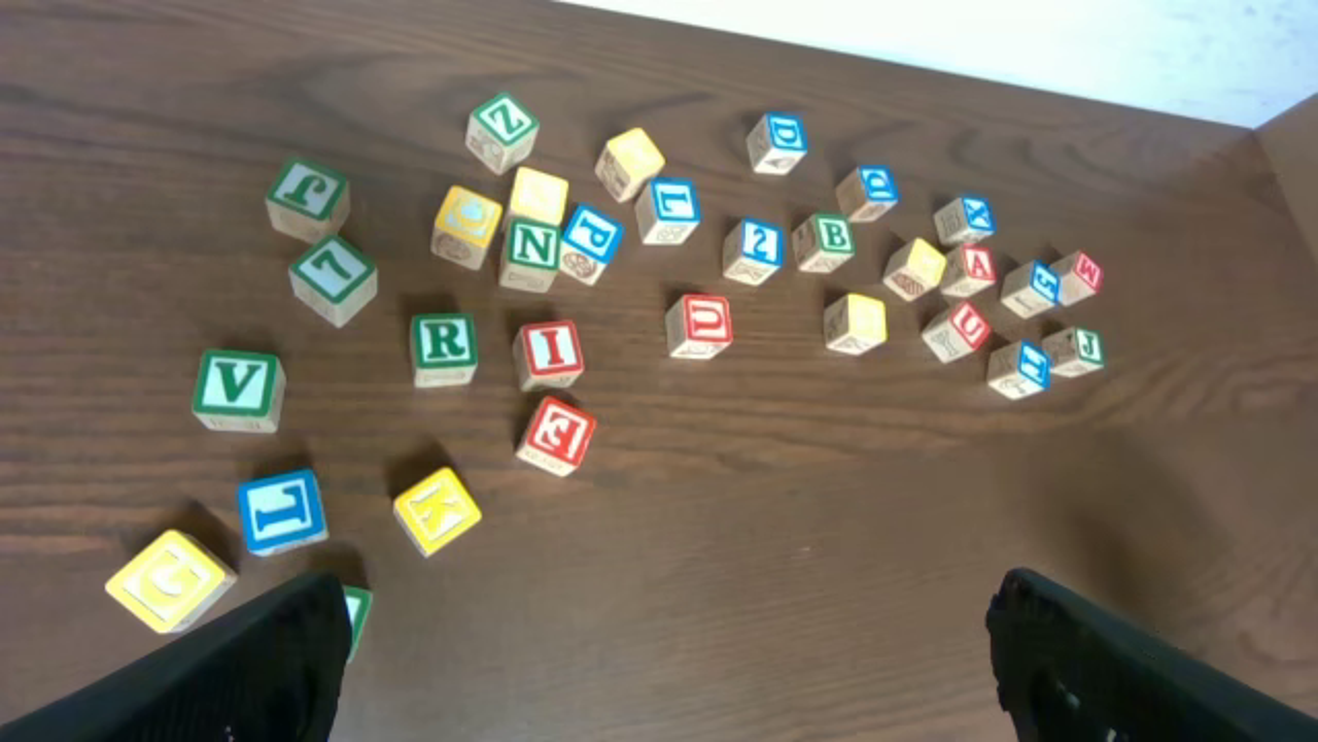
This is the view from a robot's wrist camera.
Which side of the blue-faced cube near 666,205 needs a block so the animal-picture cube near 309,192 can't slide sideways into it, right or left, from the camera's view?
left
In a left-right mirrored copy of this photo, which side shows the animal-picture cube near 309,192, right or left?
right
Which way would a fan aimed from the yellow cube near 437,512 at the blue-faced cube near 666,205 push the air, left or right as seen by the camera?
right
